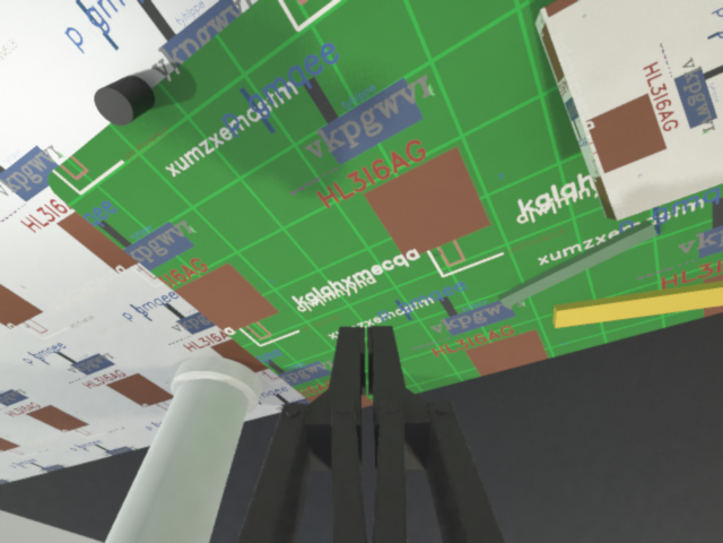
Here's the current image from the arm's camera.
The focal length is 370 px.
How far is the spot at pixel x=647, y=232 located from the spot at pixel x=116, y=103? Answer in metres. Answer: Approximately 0.328 meters
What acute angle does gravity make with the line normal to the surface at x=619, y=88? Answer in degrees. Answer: Approximately 30 deg
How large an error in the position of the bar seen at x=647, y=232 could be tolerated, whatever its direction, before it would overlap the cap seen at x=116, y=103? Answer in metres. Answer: Approximately 0.271 meters
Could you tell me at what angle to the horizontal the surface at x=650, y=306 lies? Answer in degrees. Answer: Approximately 0 deg
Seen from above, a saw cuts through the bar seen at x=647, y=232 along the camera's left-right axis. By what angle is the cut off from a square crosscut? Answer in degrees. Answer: Approximately 45 deg
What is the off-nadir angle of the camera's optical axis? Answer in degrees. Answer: Approximately 41 deg
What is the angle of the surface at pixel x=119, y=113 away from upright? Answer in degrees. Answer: Approximately 90 deg
